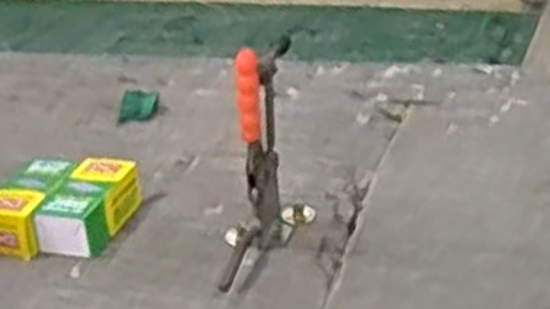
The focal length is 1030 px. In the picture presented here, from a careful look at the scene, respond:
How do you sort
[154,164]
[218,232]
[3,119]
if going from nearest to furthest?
[218,232], [154,164], [3,119]

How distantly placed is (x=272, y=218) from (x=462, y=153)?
25.7 cm

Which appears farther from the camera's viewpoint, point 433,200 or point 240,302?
point 433,200

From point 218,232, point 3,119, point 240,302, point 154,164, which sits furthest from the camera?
point 3,119

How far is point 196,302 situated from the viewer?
3.229ft

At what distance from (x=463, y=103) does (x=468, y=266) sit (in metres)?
0.355

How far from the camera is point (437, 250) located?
1.022m

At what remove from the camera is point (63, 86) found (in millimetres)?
1452

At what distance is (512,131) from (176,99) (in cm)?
45.3

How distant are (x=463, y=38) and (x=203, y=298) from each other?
2.023 metres

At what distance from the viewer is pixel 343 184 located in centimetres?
115.3

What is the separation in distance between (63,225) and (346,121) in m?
0.402

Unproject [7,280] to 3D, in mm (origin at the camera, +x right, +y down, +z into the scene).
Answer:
(-268, 126, 1042)

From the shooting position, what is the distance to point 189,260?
1.044 m

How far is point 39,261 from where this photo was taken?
1.064 metres

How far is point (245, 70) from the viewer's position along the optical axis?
3.155ft

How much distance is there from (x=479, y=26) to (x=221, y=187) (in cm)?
187.5

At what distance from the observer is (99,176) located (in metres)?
1.112

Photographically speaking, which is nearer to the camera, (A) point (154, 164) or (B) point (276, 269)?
(B) point (276, 269)

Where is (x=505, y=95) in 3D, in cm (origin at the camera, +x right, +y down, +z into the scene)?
(29.3, -7.6, 131.3)

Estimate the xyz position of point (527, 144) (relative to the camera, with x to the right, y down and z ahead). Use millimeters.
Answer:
(289, -12, 1189)

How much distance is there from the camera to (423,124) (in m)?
1.266

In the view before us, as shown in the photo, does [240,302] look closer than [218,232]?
Yes
